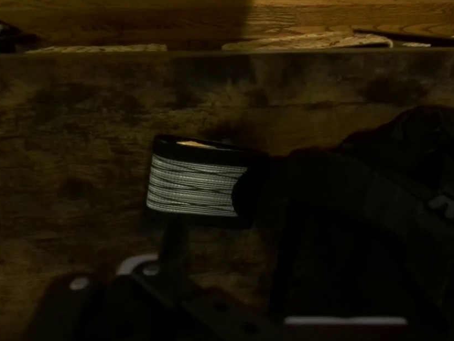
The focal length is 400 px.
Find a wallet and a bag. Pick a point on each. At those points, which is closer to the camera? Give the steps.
Wallet: at (197, 188), depth: about 42.5 cm
Bag: at (441, 158), depth: about 33.3 cm
Depths: 33.3 < 42.5
Closer: bag
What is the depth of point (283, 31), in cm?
112.8
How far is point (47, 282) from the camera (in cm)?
45.9
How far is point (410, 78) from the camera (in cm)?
42.4
